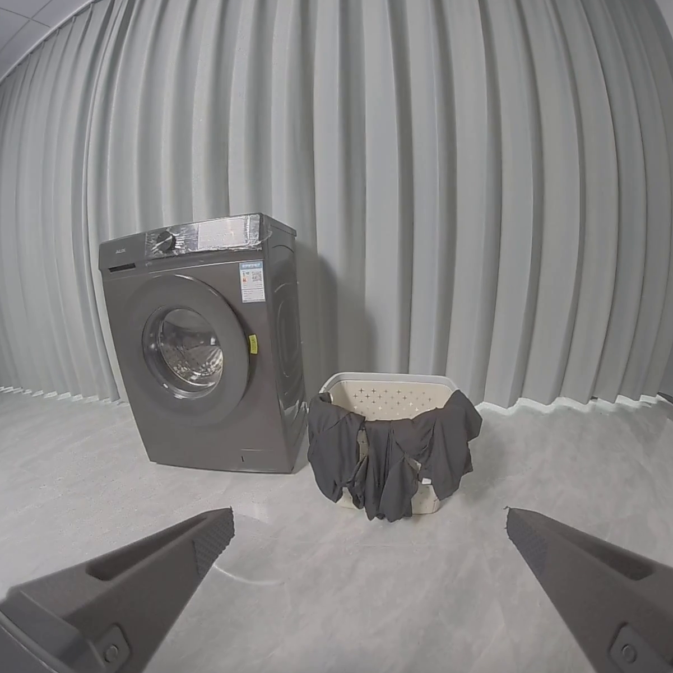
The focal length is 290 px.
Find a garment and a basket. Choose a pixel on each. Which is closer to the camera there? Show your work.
Garment: pixel (428, 445), depth ≈ 66.3 cm
Basket: pixel (372, 394), depth ≈ 95.2 cm
Compare the depths: 66.3 < 95.2
Closer: garment
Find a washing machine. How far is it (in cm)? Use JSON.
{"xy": [200, 298], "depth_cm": 73.1}
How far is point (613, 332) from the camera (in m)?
1.229
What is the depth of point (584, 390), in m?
1.324
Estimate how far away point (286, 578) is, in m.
0.606
